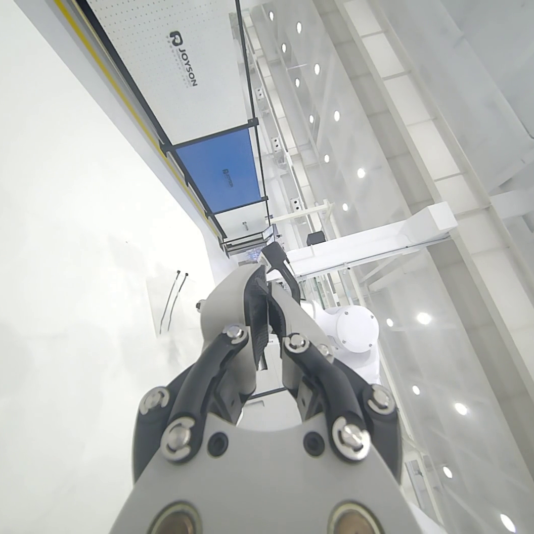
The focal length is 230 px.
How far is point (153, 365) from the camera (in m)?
0.307
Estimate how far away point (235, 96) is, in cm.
180.6
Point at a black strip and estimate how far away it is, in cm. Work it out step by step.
Position in the image: (251, 123)
Opposite edges: (174, 149), (258, 121)
Apparent size = sqrt((258 - 174)^2 + (149 - 121)^2) = 89 px
Physical size: about 81.7 cm
Distance from the camera = focal length * physical size / apparent size = 230 * 81.7 / 89 = 211.1 cm
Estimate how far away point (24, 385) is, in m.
0.153
